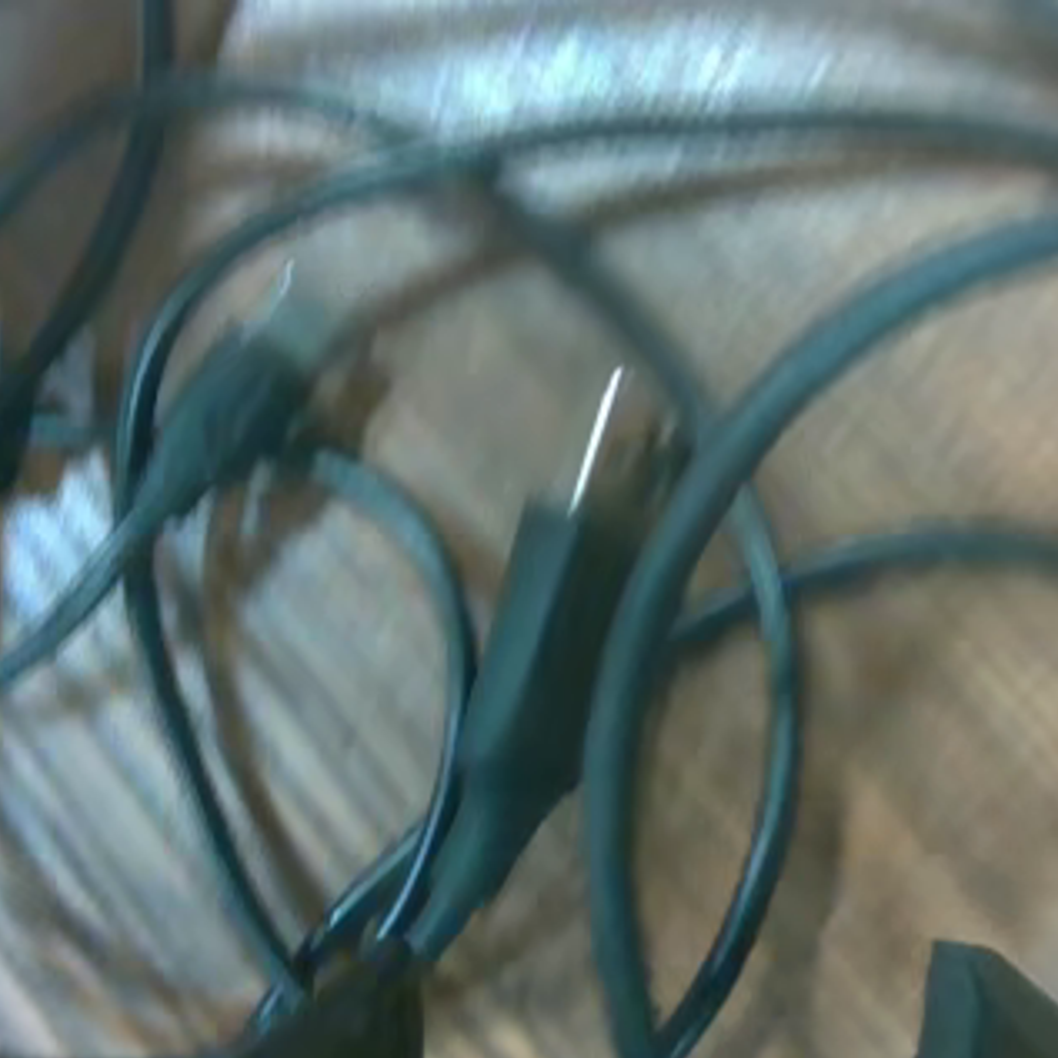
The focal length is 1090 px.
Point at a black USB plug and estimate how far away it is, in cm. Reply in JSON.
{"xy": [575, 545], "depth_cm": 10.0}
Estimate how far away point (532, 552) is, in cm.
10.0
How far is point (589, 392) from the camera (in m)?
0.11
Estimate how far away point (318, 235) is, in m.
0.12
